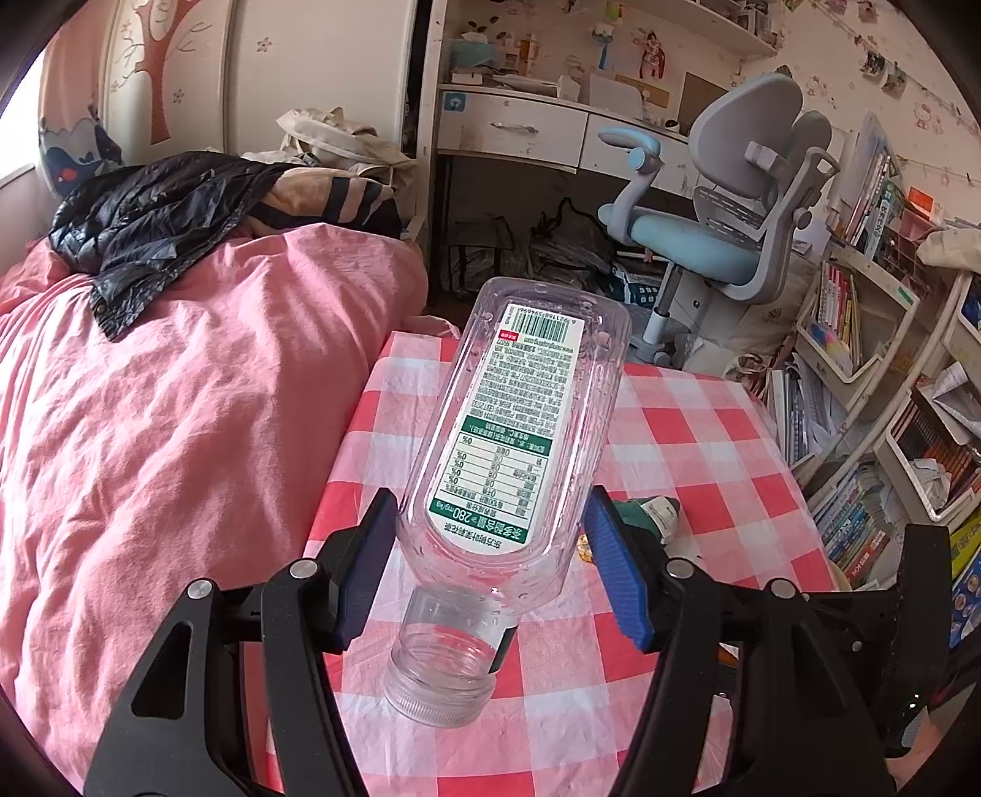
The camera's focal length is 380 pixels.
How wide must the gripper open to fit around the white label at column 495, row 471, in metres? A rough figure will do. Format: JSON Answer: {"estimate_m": 0.03}
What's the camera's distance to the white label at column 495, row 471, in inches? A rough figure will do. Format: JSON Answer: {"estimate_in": 4}
